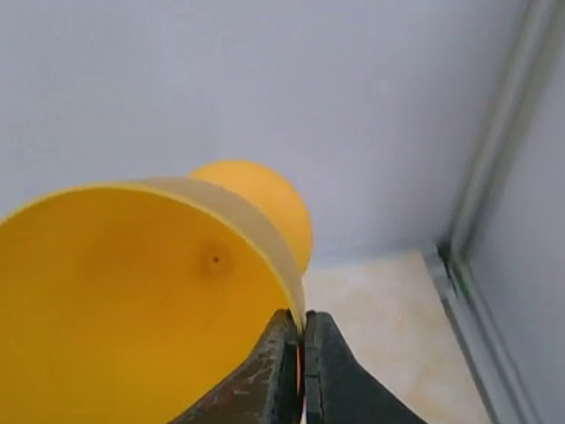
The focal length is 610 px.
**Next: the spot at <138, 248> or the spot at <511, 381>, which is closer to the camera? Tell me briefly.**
The spot at <138, 248> sits closer.

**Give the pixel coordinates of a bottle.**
I can't spot any bottle.

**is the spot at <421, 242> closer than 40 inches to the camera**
Yes.

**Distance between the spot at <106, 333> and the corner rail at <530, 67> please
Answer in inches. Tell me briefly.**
I'd say 15.9 inches.

